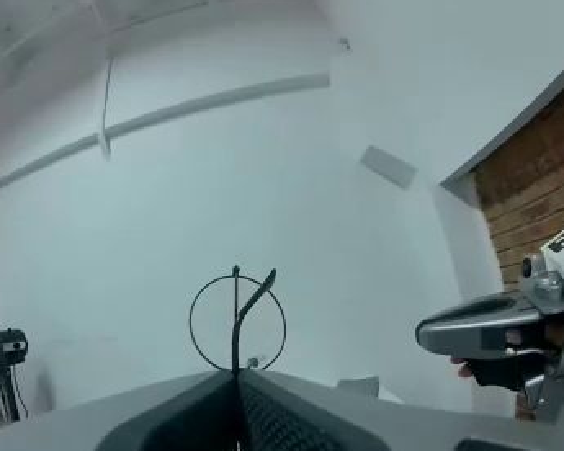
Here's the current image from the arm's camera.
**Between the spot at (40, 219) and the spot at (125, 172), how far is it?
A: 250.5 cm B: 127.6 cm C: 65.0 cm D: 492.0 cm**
C

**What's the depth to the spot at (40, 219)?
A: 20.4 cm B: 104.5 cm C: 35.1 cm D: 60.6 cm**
B

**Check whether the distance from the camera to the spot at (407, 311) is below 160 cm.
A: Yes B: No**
A

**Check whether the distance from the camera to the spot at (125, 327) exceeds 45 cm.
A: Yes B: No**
A

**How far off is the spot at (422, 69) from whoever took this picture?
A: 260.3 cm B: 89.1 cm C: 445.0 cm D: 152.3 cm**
B

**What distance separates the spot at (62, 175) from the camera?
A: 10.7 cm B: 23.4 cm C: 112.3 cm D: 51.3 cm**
C

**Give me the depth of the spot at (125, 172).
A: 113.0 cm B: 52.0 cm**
A

